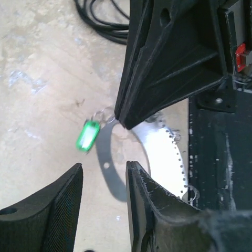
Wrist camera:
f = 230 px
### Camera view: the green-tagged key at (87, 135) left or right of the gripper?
left

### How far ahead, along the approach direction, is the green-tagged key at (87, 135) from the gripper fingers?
12.8cm

